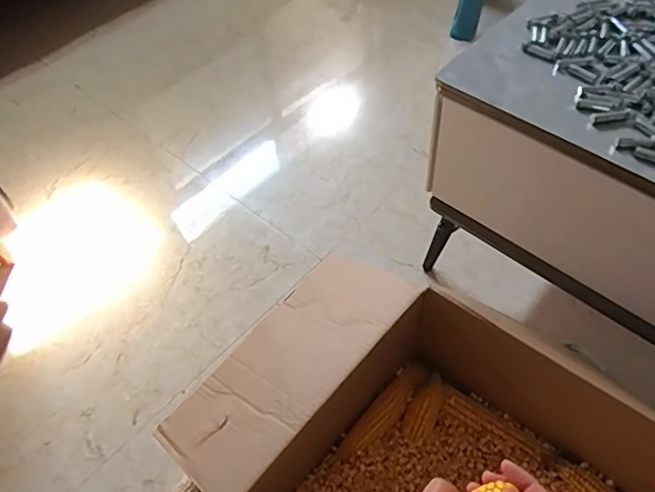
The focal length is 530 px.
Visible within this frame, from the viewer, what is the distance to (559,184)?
671 millimetres

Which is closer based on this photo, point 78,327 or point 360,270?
point 360,270

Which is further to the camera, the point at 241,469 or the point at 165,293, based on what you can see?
the point at 165,293

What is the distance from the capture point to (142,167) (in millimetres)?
1401

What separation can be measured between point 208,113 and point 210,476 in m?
1.09

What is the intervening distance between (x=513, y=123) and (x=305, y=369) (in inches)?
17.19

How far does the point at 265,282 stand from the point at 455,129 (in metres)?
0.53

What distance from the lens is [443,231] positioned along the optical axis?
40.30 inches

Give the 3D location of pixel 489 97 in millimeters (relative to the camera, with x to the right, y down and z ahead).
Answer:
(221, -202, 718)

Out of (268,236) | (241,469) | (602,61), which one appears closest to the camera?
(241,469)

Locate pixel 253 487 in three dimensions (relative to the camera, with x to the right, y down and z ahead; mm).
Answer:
(-87, 285, 619)

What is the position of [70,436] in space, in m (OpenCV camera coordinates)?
(-0.470, 0.348, 0.975)

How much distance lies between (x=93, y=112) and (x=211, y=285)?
730 millimetres

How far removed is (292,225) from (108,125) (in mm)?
657

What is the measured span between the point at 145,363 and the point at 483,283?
2.293 feet

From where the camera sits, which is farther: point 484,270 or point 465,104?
point 484,270

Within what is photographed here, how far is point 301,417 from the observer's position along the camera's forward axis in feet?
2.16

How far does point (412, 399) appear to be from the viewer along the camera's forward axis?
861mm

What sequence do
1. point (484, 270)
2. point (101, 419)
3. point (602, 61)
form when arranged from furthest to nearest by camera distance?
point (484, 270), point (101, 419), point (602, 61)

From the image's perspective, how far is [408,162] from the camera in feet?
4.36

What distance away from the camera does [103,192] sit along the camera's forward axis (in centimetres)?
134.9

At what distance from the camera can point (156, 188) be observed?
1.37 metres

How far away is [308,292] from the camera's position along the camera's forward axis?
2.804ft
